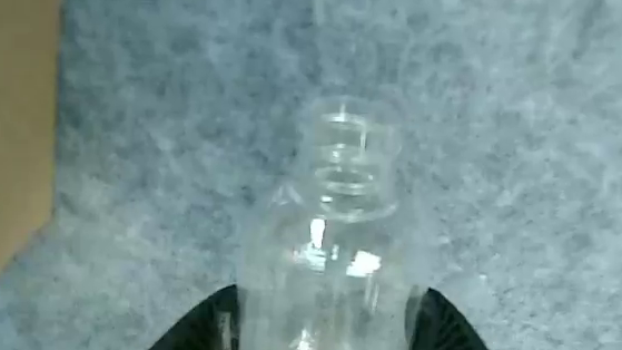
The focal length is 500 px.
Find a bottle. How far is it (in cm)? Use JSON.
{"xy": [323, 282], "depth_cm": 12.6}
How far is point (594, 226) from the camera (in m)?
0.12
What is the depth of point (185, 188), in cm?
12.4
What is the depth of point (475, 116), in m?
0.11
